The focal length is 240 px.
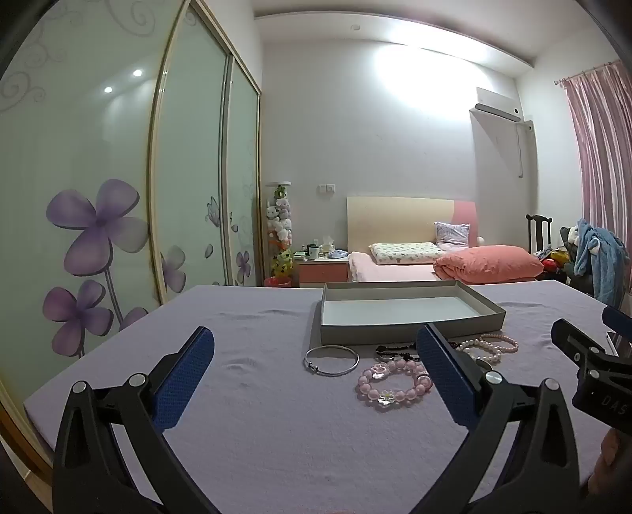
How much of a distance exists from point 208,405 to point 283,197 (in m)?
2.179

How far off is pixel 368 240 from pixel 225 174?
146.7cm

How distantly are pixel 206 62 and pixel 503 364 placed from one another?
1864 mm

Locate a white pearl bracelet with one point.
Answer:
(480,350)

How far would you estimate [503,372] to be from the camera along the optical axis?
0.222 meters

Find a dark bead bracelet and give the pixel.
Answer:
[395, 350]

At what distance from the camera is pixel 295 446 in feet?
0.548

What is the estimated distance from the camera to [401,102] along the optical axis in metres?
2.145

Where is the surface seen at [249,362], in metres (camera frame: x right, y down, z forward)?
(-0.089, 0.143, 0.301)

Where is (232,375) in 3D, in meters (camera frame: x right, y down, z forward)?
(-0.104, 0.149, 0.269)

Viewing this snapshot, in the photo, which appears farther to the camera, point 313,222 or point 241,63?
point 313,222

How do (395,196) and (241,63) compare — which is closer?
(241,63)

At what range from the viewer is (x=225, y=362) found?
296mm

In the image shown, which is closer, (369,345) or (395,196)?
(369,345)

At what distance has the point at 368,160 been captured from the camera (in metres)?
2.299

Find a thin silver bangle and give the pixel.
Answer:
(331, 359)

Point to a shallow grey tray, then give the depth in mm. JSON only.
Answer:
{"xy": [410, 333], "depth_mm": 331}

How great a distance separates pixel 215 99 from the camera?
1304mm

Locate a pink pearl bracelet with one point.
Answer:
[499,342]

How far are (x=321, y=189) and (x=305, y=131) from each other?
25.54 inches

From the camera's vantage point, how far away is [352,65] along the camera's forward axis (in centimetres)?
209.1

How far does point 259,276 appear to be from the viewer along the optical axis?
7.956ft

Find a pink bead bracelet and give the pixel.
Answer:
[391, 383]
